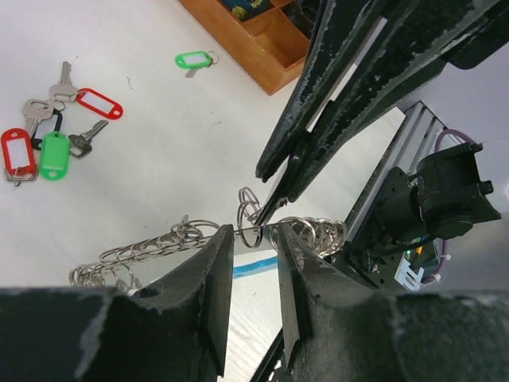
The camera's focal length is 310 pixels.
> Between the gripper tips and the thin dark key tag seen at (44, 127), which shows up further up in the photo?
The thin dark key tag seen at (44, 127)
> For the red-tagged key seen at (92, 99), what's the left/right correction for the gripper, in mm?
173 millimeters left
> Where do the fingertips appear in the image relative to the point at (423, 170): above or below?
Below
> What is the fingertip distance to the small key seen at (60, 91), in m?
0.287 meters
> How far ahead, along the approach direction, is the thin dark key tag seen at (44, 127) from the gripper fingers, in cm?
15.7 centimeters
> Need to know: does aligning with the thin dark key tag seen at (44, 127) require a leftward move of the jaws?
Yes
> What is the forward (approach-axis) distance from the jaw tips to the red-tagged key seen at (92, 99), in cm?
20.4 centimeters
